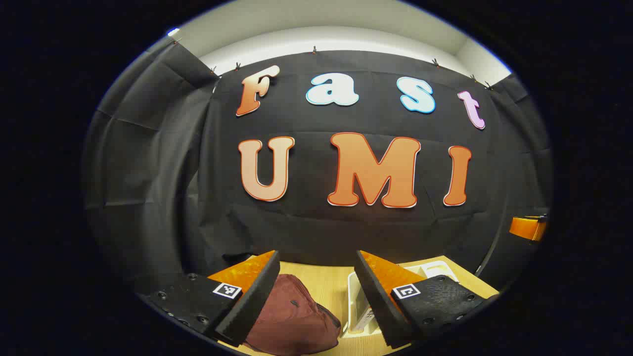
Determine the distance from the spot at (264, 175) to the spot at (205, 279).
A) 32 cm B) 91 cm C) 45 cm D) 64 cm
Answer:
D)
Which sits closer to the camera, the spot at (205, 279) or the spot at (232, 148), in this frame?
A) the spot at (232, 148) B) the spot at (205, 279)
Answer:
B)
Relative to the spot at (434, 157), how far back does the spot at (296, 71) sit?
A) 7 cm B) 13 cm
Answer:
B)
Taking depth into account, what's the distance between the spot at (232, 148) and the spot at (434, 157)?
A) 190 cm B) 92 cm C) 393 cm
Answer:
B)
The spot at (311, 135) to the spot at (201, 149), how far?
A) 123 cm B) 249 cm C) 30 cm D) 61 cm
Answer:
D)
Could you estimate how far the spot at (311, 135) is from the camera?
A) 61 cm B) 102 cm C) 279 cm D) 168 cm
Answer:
A)
